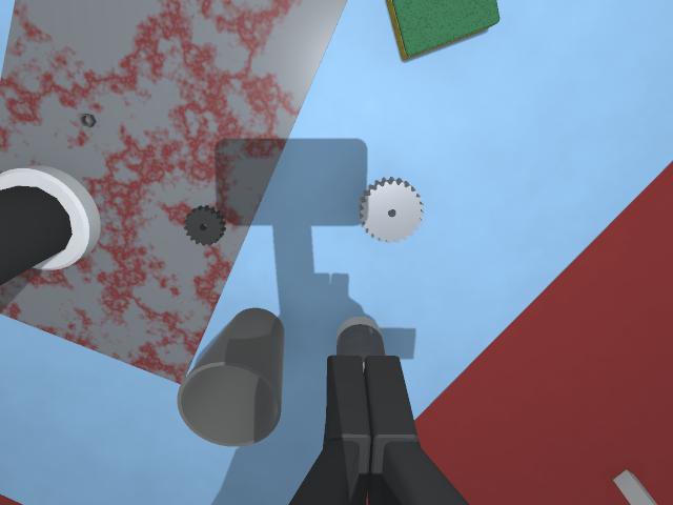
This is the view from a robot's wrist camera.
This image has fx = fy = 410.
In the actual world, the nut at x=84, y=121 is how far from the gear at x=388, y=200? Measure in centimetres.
approx. 25.7 centimetres
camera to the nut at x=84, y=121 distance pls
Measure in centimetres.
approx. 33.5 centimetres
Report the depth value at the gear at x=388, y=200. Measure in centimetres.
approx. 33.5 centimetres
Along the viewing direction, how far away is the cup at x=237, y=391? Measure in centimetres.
approx. 36.4 centimetres
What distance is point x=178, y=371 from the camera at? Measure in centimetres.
approx. 42.0 centimetres
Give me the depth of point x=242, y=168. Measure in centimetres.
approx. 34.8 centimetres
